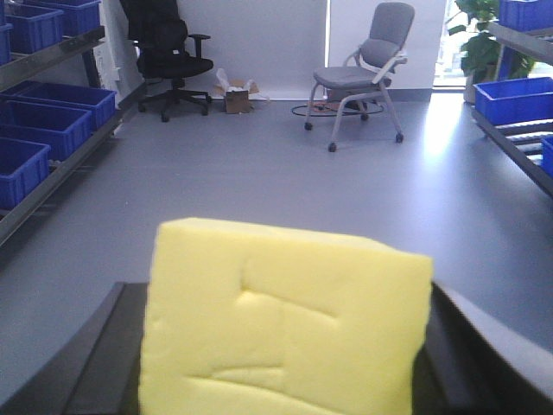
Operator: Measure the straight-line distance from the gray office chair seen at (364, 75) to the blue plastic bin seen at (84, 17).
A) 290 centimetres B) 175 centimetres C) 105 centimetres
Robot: B
